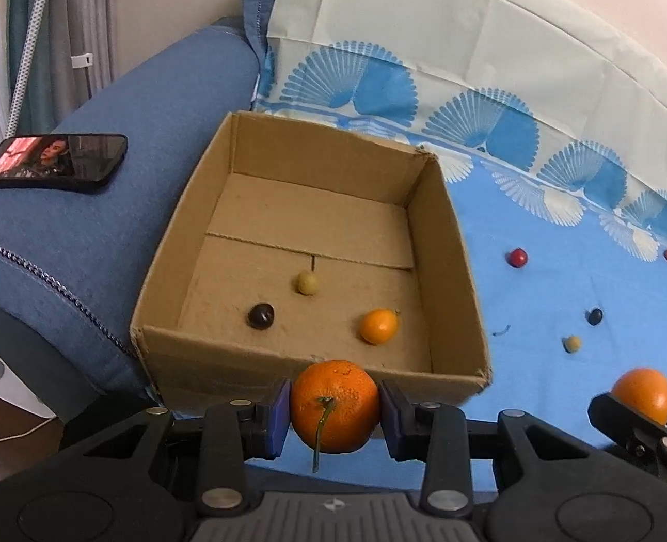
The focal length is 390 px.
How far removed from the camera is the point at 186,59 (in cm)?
50.6

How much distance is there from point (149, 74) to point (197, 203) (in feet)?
0.82

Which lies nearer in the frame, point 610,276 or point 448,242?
point 448,242

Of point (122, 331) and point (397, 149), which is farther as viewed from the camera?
point (397, 149)

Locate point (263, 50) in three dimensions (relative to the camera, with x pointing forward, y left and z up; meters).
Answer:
(0.644, 0.135, 0.425)

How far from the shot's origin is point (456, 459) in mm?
70

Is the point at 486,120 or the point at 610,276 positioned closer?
the point at 610,276

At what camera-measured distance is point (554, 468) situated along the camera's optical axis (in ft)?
0.20

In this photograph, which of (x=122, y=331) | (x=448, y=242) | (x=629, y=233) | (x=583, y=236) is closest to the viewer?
(x=122, y=331)

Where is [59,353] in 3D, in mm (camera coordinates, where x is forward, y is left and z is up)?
(225, 202, -57)

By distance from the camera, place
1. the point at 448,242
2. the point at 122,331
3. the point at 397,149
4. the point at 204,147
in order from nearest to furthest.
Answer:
1. the point at 122,331
2. the point at 448,242
3. the point at 204,147
4. the point at 397,149

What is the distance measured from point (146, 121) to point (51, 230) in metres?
0.18

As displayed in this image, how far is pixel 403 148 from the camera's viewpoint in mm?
494

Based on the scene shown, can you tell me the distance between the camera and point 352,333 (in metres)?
0.40

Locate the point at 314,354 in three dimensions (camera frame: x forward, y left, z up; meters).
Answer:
(0.373, 0.019, -0.082)

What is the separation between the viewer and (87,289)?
25.4 cm

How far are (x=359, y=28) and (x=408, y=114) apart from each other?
0.20m

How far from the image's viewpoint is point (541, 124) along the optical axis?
2.301 feet

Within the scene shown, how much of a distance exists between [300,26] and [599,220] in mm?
776

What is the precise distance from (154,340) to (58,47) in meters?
0.76

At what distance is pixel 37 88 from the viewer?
22.38 inches

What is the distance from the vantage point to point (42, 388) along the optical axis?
302 millimetres

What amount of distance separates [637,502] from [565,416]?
459 mm
